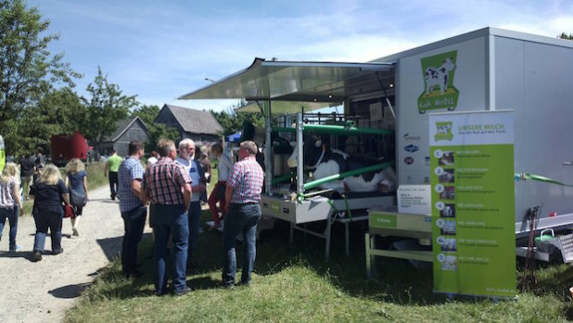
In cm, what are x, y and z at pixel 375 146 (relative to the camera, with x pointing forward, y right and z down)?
(707, 150, -26)

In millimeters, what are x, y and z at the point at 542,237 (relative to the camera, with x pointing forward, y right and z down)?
(5227, 3211, 946)

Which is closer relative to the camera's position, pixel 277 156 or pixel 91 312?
pixel 91 312

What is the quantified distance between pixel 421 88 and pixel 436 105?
0.30 metres

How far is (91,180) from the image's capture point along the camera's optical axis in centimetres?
1847

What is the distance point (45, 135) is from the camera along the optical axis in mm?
15508

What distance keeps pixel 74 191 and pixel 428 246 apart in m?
6.53

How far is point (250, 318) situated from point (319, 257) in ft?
6.92

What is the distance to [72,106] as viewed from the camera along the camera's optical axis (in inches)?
793

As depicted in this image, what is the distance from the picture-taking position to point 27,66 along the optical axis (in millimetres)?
14250

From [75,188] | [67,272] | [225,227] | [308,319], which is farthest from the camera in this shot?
[75,188]

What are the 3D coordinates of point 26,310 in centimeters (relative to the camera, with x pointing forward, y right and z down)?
(476, -297, 170)

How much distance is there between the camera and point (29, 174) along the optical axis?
12859 millimetres

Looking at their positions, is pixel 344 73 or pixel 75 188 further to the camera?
pixel 75 188

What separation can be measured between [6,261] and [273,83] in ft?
16.7

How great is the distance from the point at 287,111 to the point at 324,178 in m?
5.18

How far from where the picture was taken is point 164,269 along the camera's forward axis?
15.6 feet

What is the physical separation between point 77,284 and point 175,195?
2.22m

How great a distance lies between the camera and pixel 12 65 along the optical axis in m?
14.0

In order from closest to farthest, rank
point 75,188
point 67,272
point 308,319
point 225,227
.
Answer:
point 308,319
point 225,227
point 67,272
point 75,188

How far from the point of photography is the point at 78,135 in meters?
30.0

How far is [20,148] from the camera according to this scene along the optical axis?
14008 millimetres

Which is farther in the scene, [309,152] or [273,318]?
[309,152]
